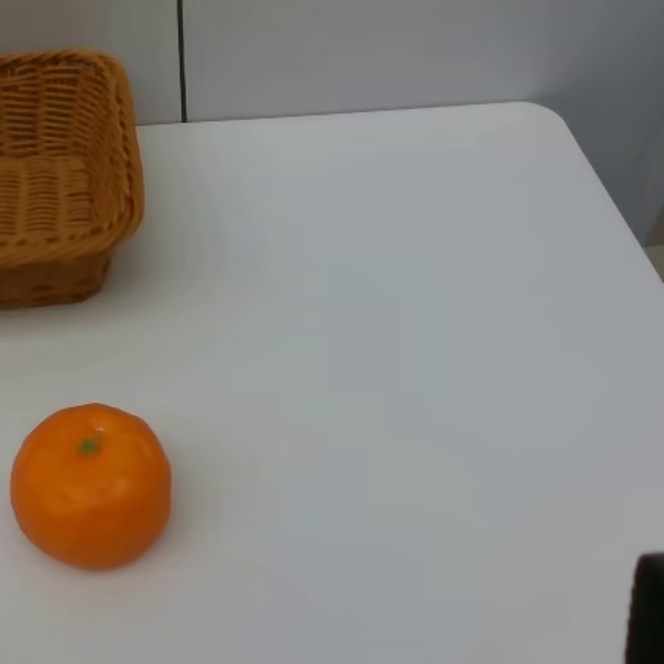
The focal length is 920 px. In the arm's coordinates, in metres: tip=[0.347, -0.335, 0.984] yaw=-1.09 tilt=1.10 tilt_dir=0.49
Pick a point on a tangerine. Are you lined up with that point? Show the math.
Tangerine: at (91, 484)
Spot straight below the gripper: below the image
Error right in the image ≈ -0.068 m
Error up in the image ≈ 0.164 m
Image right, in the arm's axes = (cos(yaw), sin(yaw)) = (cos(-1.09), sin(-1.09)) = (0.462, -0.887)
Image up, in the arm's axes = (-sin(yaw), cos(yaw)) = (0.887, 0.462)
Move = error right × image right + error up × image up = -0.068 × (0.462, -0.887) + 0.164 × (0.887, 0.462) = (0.114, 0.136) m
Target = tip + move = (0.347, -0.335) + (0.114, 0.136) = (0.461, -0.199) m
Length of the move = √(0.114² + 0.136²) = 0.177 m
Lined up (within 0.02 m)? 0.177 ≥ 0.02, so no
